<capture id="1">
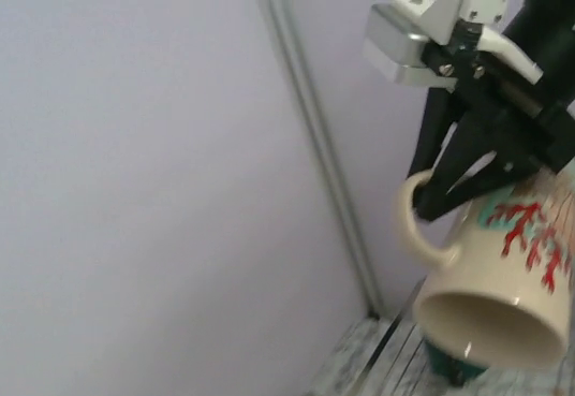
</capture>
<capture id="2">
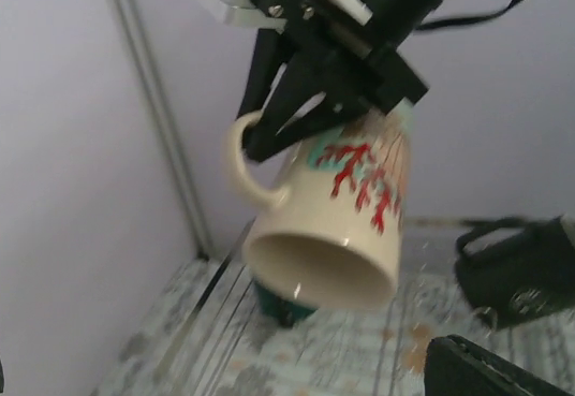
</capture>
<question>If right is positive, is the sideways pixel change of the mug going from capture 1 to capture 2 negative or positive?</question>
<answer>Negative.</answer>
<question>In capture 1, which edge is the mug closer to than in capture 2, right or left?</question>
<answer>Right.</answer>
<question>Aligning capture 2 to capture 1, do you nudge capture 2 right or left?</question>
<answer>Right.</answer>
